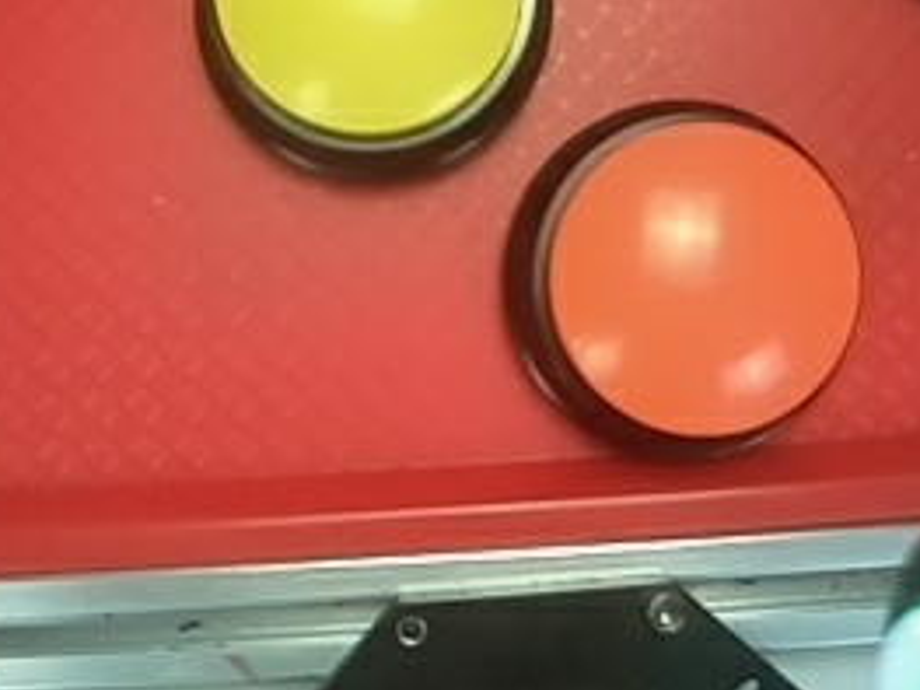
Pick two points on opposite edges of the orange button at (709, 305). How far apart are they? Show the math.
True size ≈ 7.7 cm
Edge pixels: (563, 159), (807, 404)
Apparent size = √((807 − 563)² + (404 − 159)²) = 346 px
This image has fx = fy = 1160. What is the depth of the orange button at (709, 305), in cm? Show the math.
Depth = focal length × true size ÷ apparent size = 1160 × 7.7 ÷ 346 = 25.8 cm
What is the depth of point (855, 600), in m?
0.279
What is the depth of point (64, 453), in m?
0.284
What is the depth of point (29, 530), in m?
0.271
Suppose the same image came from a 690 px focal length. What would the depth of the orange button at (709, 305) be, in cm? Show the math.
Depth = focal length × true size ÷ apparent size = 690 × 7.7 ÷ 346 = 15.4 cm
